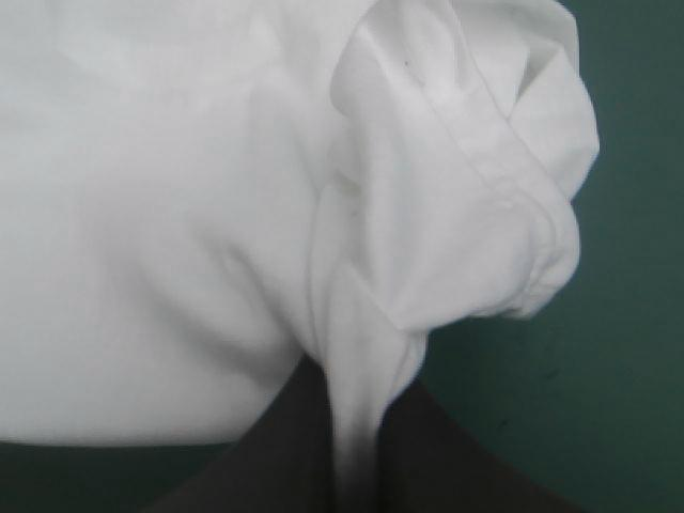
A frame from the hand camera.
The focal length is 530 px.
> What depth does the camera see the spot at (662,200) at? Report lengths in centimeters. Leave out the unit.
24.8
> Answer this for the image: the spot at (654,60) closer to the camera than the spot at (324,371)? Yes or no?
no
> Estimate how far the spot at (324,371) lies from the spot at (662,200) in the physical scene. Report lengths in centimeters. Leave out the unit.
21.8
> How far apart are the spot at (235,463) and the spot at (481,356) in real space, point to point? Report lengths in centimeters. Leave out the unit.
20.8
> Please tell me whether the spot at (473,322) or the spot at (235,463) is farther from the camera.
spot at (473,322)
> What depth would a depth sensor at the camera report for the spot at (669,95)? Report lengths in centimeters. Leave out the unit.
24.8
> Please give distance of the spot at (669,95) from the spot at (654,60). Report lengths in centimeters. Leave out the unit.
1.8
